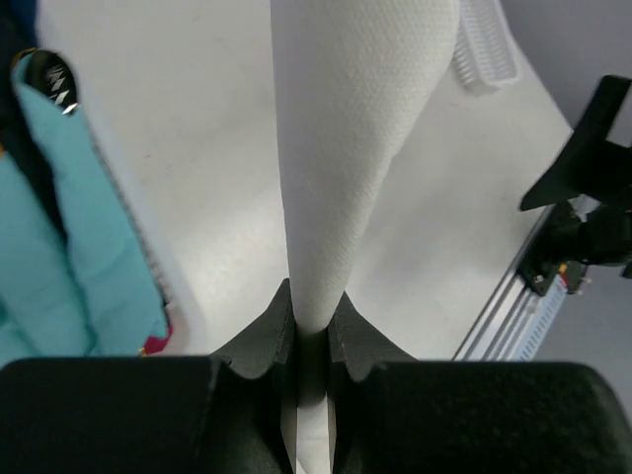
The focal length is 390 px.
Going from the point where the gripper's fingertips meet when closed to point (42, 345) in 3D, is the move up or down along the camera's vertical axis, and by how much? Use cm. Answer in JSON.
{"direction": "down", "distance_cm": 5.0}

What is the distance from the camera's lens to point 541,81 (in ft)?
2.569

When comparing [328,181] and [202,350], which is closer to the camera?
[328,181]

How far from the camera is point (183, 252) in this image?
42.5 cm

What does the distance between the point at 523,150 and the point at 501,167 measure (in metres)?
0.076

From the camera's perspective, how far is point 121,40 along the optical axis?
425 millimetres

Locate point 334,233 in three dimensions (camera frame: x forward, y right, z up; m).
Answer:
(0.085, 0.007, 0.003)

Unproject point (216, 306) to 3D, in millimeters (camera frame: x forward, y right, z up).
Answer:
(433, -95, -66)

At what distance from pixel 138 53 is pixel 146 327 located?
31.2cm

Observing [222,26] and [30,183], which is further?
[222,26]

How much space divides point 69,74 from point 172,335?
0.217 metres

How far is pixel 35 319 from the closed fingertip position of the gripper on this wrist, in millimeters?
218

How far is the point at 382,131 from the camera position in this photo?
0.239 feet

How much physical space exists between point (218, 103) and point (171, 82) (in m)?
0.055

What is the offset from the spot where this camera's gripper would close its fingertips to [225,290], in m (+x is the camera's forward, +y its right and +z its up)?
(0.290, -0.085, -0.032)

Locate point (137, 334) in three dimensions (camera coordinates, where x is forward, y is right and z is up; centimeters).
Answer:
(28.9, -12.1, -6.4)

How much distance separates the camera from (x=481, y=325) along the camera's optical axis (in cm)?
59.7

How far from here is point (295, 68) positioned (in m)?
0.071

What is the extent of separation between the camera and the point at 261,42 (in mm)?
497

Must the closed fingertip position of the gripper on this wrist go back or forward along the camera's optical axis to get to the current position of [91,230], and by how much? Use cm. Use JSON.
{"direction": "forward", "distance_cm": 13.5}

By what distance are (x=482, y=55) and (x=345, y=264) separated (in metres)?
0.736

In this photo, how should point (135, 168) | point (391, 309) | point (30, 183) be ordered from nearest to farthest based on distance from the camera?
point (30, 183)
point (135, 168)
point (391, 309)

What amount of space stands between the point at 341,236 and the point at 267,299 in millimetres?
379

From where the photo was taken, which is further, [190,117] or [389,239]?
[389,239]

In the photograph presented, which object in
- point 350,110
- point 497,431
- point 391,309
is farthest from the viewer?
point 391,309

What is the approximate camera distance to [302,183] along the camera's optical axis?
0.267ft

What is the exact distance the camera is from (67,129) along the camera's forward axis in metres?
0.279
